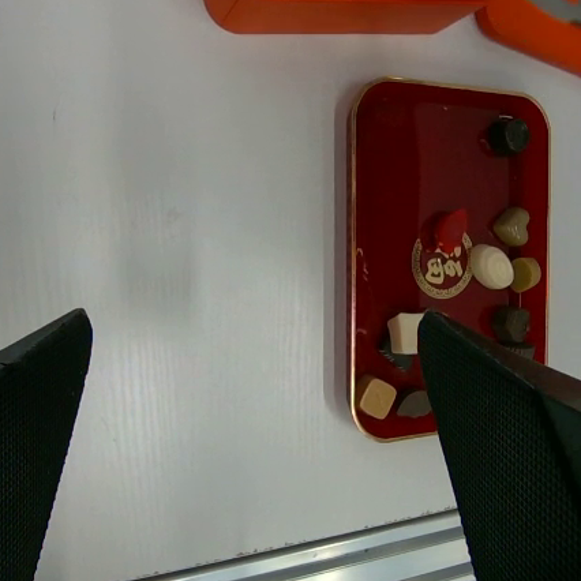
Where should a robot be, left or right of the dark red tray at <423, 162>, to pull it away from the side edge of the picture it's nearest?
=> Left.
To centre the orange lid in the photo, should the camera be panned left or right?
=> Right.
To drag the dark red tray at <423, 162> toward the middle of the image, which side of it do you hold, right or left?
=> Left.
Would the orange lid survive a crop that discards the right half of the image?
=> No.
